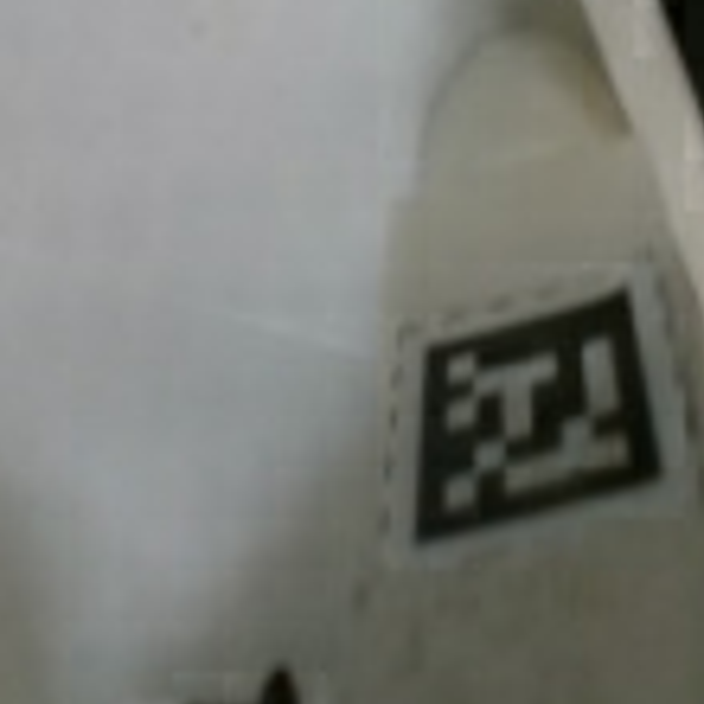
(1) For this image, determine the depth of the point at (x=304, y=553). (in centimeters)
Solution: It's about 16.6cm away.
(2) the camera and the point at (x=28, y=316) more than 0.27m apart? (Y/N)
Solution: N
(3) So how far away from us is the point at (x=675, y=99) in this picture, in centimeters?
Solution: The depth is 11.1cm.
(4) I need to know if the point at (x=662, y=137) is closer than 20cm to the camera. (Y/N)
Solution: Y
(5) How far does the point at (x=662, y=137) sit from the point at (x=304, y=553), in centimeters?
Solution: About 7.6cm, straight-line.
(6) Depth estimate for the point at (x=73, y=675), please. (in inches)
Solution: Looks like 6.9in.
